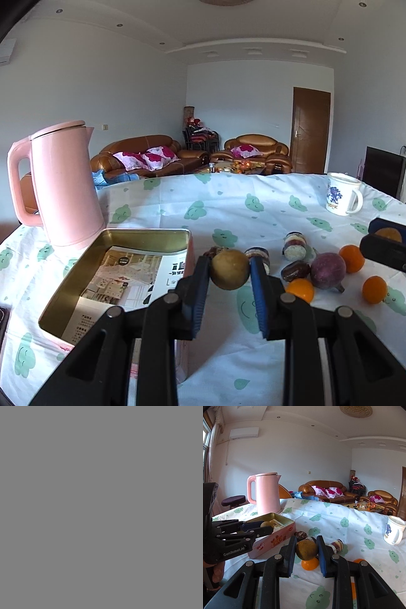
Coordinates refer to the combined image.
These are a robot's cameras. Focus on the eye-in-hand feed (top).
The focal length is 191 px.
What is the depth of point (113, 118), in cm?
228.5
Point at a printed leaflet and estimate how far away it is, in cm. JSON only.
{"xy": [116, 278], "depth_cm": 22.4}
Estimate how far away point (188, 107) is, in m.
4.188
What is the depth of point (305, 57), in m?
2.835
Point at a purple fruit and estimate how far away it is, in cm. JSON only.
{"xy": [328, 270], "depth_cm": 20.3}
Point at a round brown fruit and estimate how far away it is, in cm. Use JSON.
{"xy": [230, 269], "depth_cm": 10.9}
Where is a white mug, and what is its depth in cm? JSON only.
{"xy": [341, 195], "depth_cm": 42.3}
